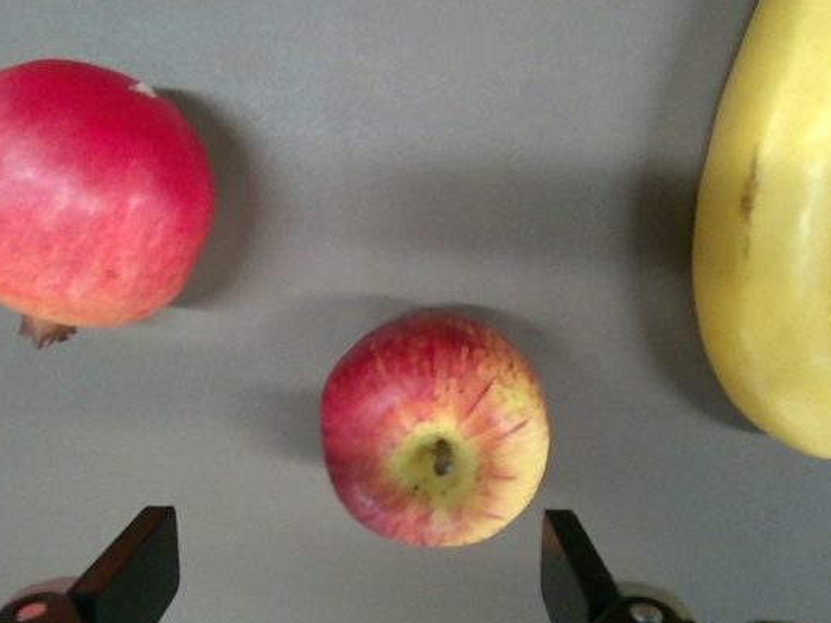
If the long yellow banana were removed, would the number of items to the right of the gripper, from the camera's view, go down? yes
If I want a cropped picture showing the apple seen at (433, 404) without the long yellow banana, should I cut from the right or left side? right
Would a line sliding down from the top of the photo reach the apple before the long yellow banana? no
